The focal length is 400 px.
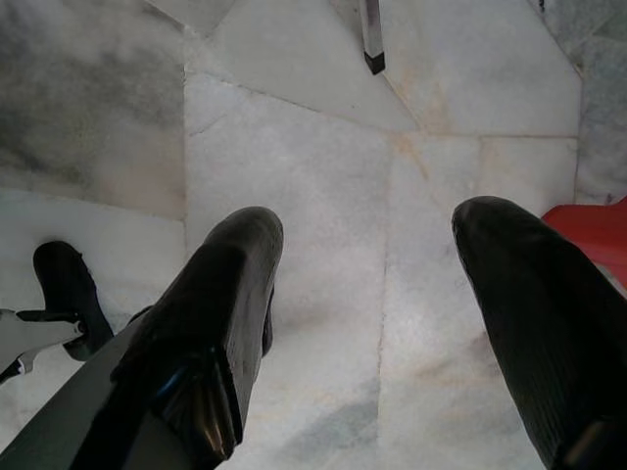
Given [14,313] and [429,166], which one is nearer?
[14,313]

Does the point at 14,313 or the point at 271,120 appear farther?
the point at 271,120

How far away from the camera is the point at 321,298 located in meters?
0.682

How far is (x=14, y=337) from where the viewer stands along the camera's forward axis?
0.496 meters

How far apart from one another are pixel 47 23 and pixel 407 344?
2.541 ft

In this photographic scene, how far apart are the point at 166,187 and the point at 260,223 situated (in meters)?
0.588

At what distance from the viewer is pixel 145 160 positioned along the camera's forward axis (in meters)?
0.625

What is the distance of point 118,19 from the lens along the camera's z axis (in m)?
0.594

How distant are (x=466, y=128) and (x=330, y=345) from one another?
43.9 cm

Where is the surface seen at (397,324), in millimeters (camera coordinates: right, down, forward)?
(149, 165, 705)

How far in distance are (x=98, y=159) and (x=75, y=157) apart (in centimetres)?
3.4

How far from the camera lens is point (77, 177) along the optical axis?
24.47 inches

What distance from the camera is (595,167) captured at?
69.9 cm

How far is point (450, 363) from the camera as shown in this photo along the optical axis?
0.732 meters

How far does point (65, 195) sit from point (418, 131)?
0.579m

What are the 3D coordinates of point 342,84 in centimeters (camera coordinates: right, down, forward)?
(4.6, -23.6, 63.2)

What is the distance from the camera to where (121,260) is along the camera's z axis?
644 millimetres

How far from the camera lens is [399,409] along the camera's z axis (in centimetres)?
73.9

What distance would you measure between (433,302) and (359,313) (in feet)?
0.443

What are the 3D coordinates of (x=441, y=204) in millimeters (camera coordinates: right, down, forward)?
(218, -48, 677)

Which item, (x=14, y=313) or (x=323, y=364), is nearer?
(x=14, y=313)
